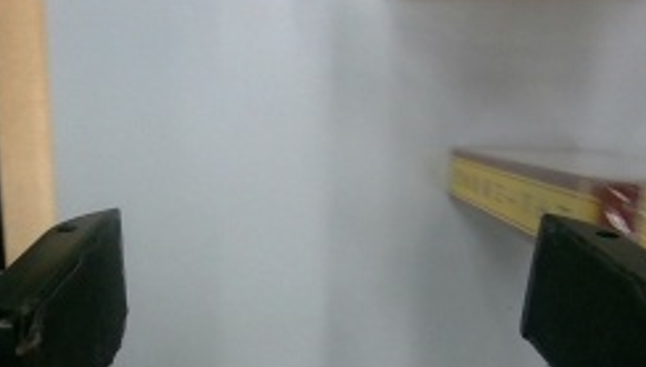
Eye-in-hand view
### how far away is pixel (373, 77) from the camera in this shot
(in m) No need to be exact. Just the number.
0.26

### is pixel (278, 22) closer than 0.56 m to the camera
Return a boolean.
true

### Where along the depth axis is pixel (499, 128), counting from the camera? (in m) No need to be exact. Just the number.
0.27

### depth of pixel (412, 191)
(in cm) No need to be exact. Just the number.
27

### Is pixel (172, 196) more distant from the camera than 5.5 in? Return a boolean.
true

